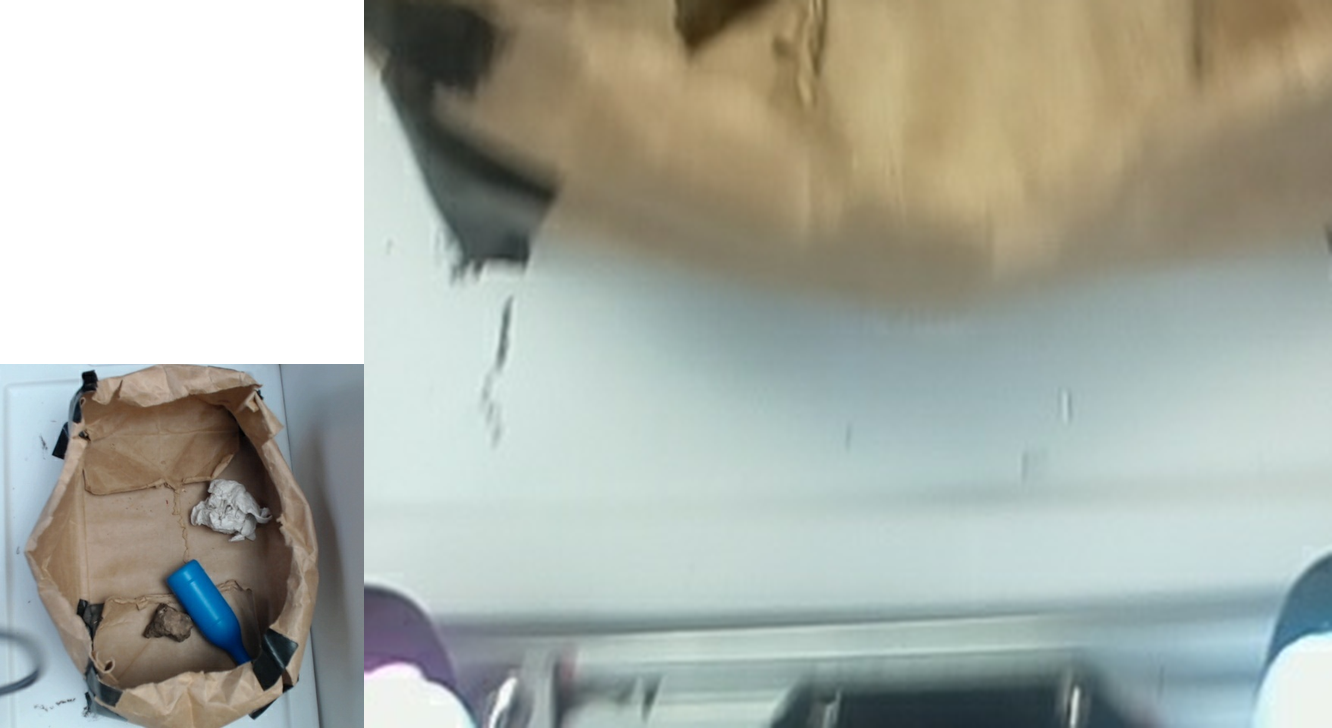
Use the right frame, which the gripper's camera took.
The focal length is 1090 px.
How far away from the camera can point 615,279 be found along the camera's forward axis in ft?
1.04

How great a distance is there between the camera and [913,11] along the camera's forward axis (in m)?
0.28

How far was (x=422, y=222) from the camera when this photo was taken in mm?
320

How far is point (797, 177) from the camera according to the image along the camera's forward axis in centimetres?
19.5

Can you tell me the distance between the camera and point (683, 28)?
269mm

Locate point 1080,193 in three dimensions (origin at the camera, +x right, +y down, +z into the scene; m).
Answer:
(0.042, -0.031, 0.198)

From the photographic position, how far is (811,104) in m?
0.27

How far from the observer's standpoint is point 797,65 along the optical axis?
275 millimetres

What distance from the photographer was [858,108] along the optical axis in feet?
0.91

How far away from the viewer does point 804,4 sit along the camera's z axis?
27.4cm
